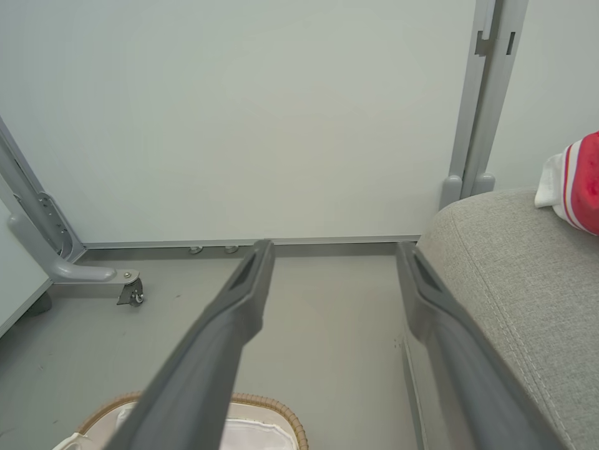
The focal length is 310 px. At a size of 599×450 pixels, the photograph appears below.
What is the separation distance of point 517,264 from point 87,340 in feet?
2.868

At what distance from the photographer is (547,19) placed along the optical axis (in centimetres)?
48.2

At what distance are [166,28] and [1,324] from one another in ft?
2.314

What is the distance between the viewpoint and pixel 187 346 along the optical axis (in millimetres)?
71

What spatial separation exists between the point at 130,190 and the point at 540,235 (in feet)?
2.753

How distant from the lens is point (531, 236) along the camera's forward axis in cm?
28.5

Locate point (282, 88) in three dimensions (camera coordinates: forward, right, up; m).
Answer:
(0.614, -0.030, 0.263)

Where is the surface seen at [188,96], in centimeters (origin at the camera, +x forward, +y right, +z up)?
(64.8, -22.1, 25.6)

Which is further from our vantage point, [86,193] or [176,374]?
[86,193]

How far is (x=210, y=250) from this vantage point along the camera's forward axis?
970 mm

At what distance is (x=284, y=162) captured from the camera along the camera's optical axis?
27.41 inches

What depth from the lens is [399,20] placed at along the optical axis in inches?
20.68

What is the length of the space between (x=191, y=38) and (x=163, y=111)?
0.520 feet

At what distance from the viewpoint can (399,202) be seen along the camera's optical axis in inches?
27.85

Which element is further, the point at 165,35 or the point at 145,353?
the point at 145,353

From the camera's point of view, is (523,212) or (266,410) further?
(266,410)

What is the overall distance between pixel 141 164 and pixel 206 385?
786mm

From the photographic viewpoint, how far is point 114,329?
0.746m

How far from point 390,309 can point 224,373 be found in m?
0.671

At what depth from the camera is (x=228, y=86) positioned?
0.627 metres

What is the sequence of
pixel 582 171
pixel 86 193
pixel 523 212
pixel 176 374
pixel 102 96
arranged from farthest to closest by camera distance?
pixel 86 193, pixel 102 96, pixel 523 212, pixel 582 171, pixel 176 374

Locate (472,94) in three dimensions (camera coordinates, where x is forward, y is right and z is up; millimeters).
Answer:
(567, 329, 248)

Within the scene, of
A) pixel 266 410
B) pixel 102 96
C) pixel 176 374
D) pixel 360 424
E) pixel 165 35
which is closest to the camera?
pixel 176 374
